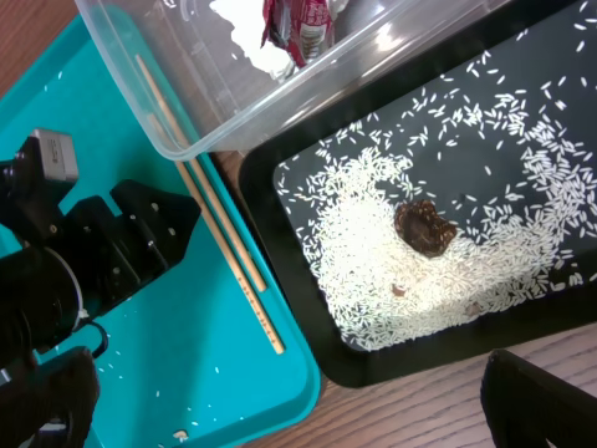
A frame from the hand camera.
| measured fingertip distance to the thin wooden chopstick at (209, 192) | 26.7 cm |
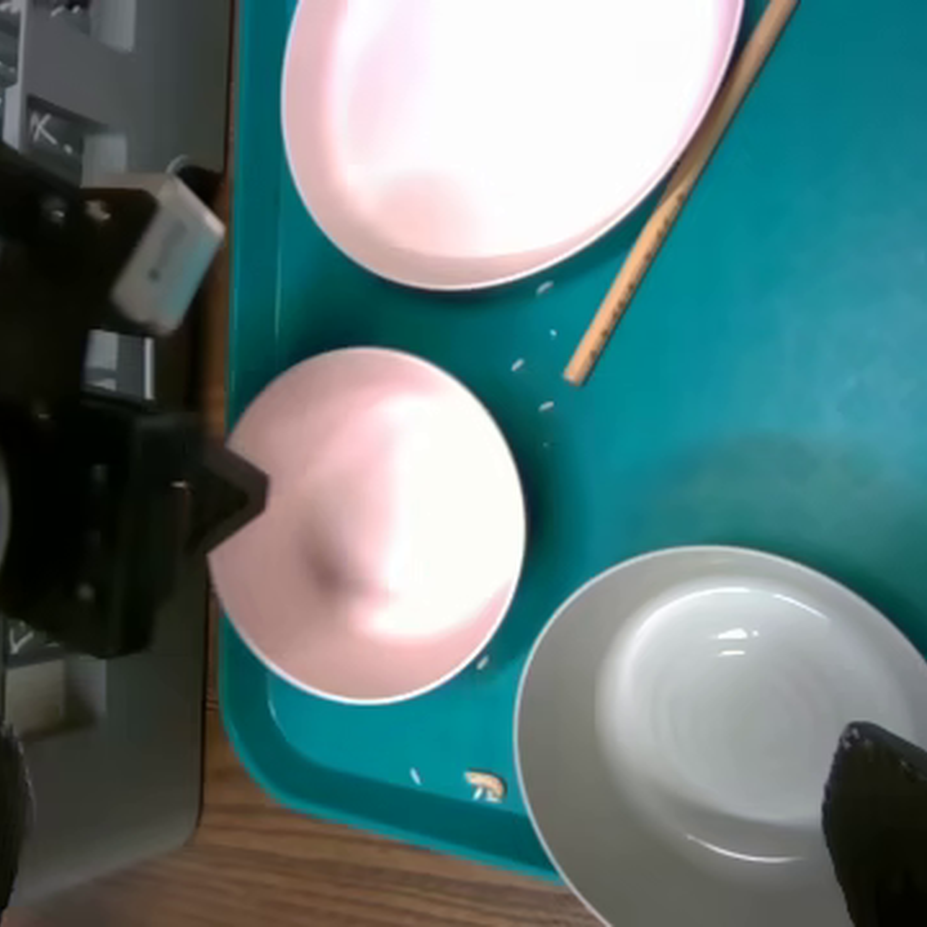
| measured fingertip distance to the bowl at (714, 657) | 20.0 cm |
